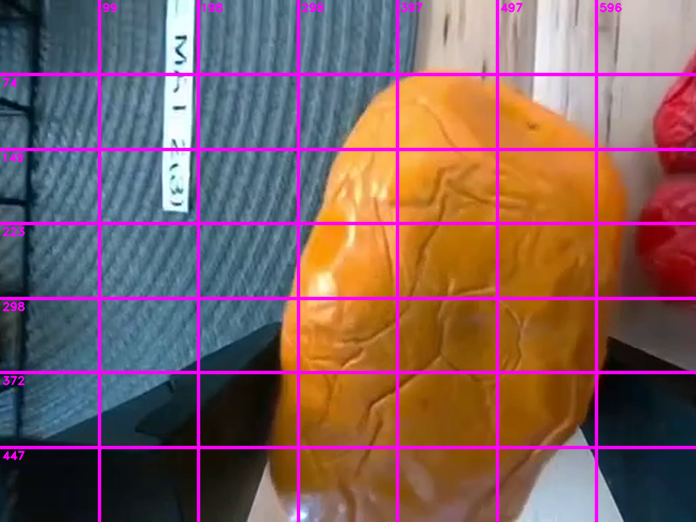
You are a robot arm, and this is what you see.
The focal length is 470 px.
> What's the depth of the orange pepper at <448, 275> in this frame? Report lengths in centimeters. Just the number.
6.8
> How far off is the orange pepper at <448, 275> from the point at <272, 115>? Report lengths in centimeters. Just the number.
8.1
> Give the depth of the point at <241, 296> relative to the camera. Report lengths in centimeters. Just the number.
13.3
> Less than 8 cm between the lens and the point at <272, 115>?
no
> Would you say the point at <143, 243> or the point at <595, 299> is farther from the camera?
point at <143, 243>
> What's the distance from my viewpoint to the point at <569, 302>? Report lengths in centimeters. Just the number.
6.7
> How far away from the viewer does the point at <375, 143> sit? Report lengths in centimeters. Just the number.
7.2
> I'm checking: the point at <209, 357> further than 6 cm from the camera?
yes
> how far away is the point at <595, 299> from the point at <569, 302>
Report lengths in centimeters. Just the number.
0.5
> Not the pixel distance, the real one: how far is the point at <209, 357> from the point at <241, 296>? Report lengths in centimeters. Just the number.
4.8
